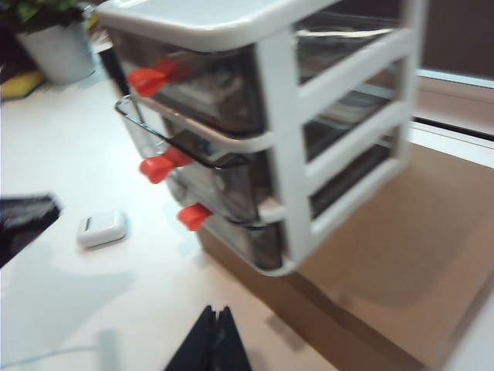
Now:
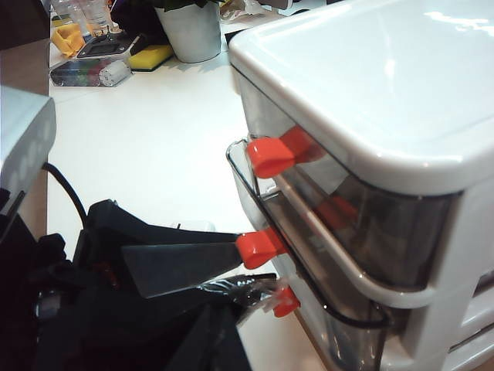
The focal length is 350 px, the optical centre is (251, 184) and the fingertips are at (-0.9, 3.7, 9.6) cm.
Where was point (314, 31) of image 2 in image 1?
out of view
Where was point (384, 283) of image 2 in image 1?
[240, 136]
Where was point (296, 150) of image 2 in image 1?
[166, 69]
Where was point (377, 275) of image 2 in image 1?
[234, 131]
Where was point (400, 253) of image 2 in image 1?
[240, 102]
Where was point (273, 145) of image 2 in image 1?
[149, 72]
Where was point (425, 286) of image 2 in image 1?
[265, 130]
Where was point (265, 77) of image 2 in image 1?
[129, 20]
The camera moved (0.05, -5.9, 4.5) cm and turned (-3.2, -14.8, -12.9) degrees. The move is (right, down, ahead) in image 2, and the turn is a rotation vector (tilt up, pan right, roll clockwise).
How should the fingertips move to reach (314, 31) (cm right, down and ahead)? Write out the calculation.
Same point in image 1: out of view, so can't triangulate
Estimated depth ≈ 15.9 cm
Right of the camera = (x - centre x) × depth / focal length = (314 - 251) × 15.9 / 350 = 2.9 cm
Down from the camera = (y - centre y) × depth / focal length = (31 - 184) × 15.9 / 350 = -7.0 cm
From the fingertips = (right, down, depth) - fingertips = (2.9, -7.0, 15.9) - (-0.9, 3.7, 9.6) = (3.8, -10.7, 6.3) cm
Between the fingers? no
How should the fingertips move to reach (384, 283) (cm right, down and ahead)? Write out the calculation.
Same point in image 1: (240, 136)
Lens distortion: small
With the camera's turn undone = (240, 136) rotated by (3.2, 14.8, 12.9) degrees = (345, 123)
Disparity in y = 123 - 283 = -160 px
Pixels from centre = 123 - 184 = -61 px
Depth = (focal length × move down - pixels from centre × move ahead) / disparity = (350 × (-5.9) - (-61) × 4.5) / (-160) = (-2065 - (-274.5)) / (-160) = -1790.5 / (-160) = 11.2 cm
Right of the camera = (x - centre x) × depth / focal length = (384 - 251) × 11.2 / 350 = 4.3 cm
Down from the camera = (y - centre y) × depth / focal length = (283 - 184) × 11.2 / 350 = 3.2 cm
From the fingertips = (right, down, depth) - fingertips = (4.3, 3.2, 11.2) - (-0.9, 3.7, 9.6) = (5.2, -0.5, 1.6) cm
Between the fingers? no
